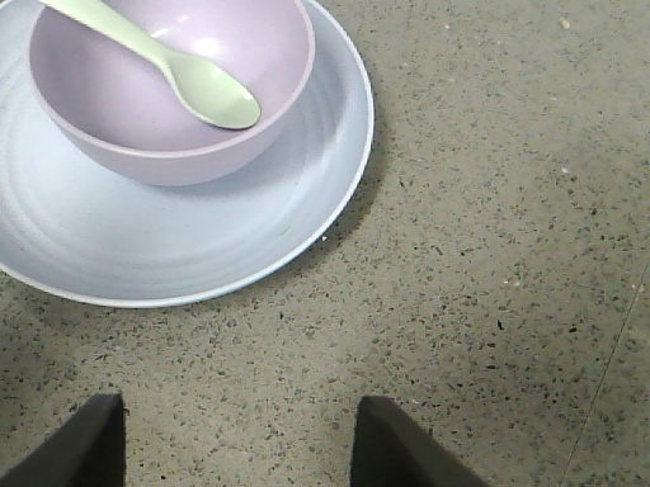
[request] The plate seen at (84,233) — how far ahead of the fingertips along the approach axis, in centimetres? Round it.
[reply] 19
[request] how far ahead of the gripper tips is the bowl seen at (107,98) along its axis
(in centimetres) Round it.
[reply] 24
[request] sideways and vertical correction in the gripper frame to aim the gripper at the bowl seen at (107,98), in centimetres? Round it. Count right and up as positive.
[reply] [-7, 4]
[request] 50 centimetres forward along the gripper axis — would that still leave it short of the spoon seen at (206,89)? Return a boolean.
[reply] False
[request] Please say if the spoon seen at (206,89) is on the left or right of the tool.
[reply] left
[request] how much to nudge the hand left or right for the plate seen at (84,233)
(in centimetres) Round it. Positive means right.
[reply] -7
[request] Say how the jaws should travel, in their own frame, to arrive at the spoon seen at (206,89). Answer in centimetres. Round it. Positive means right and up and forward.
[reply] [-2, 5, 25]
